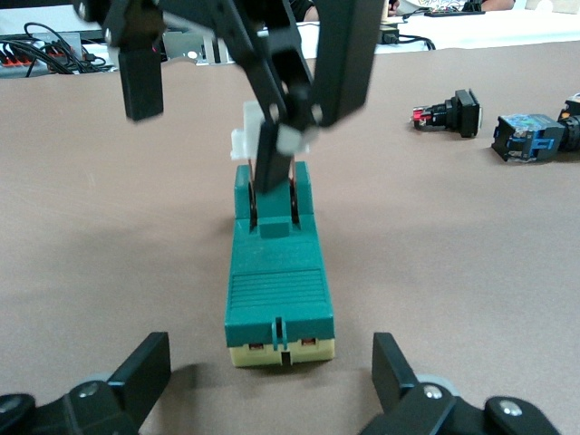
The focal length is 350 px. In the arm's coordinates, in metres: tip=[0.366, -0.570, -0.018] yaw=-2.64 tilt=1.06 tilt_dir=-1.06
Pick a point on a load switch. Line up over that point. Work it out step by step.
Load switch: at (276, 272)
Where the gripper would land: (270, 354)
Offset right in the picture: about 0.005 m
Offset up in the picture: about 0.014 m
Picture right, in the arm's axes = (cos(yaw), sin(yaw)) = (cos(-2.64), sin(-2.64)) = (-0.877, -0.481)
Picture up, in the arm's axes = (-sin(yaw), cos(yaw)) = (0.481, -0.877)
Move = offset right * picture right + offset up * picture up = 0.005 * (-0.877, -0.481) + 0.014 * (0.481, -0.877) = (0.002, -0.015) m
Goal = tip + move = (0.366, -0.570) + (0.002, -0.015) = (0.368, -0.585) m
Length of the move = sqrt(0.002^2 + (-0.015)^2) = 0.015 m
Already lined up (within 0.02 m)? 0.015 < 0.02, so yes
